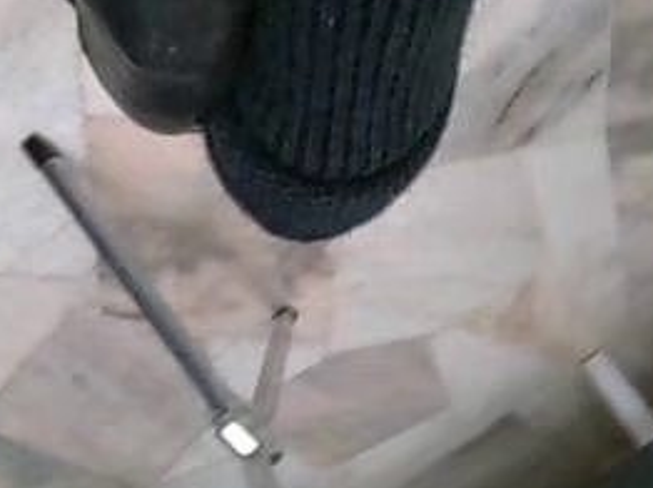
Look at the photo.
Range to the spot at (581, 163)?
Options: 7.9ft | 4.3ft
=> 4.3ft
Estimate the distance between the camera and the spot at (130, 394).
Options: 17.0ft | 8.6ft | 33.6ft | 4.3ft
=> 4.3ft
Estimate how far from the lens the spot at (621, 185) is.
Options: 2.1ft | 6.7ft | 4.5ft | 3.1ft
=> 4.5ft
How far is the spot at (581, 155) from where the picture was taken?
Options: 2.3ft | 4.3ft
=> 4.3ft
